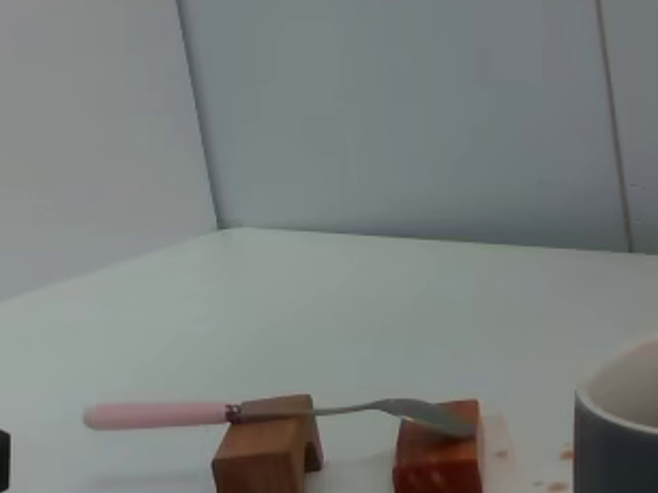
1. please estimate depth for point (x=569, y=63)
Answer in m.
0.761 meters
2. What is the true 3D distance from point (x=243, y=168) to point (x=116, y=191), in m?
0.102 meters
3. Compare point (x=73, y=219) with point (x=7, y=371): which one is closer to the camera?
Point (x=7, y=371)
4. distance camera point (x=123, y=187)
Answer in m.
1.002 meters
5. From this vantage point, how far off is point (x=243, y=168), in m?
1.025 meters
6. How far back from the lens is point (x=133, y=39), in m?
0.997 meters
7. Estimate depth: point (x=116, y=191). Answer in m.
0.998 meters
